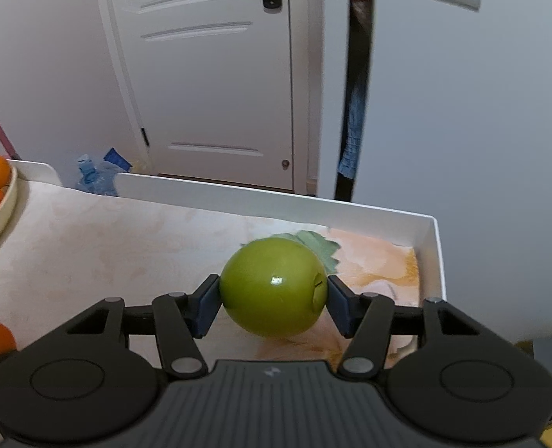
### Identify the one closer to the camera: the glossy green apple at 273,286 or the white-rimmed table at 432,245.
I'd say the glossy green apple.

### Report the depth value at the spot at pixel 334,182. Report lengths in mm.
276 millimeters.

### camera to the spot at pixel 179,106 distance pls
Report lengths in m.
The depth is 1.147 meters.

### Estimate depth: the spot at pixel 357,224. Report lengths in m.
The depth is 0.196 meters.

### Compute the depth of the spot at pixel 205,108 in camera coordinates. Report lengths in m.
Looks like 1.130 meters.

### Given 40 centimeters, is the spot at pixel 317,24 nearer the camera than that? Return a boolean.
false

